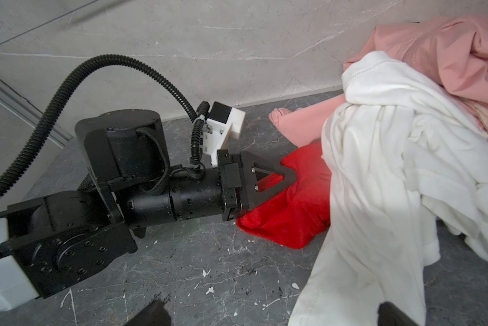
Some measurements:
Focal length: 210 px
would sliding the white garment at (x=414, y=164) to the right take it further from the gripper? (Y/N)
Y

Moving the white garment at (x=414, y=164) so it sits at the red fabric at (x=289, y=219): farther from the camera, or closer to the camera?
Farther

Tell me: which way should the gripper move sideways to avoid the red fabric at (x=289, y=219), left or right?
Left

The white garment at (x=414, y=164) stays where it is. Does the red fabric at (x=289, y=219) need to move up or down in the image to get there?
Up

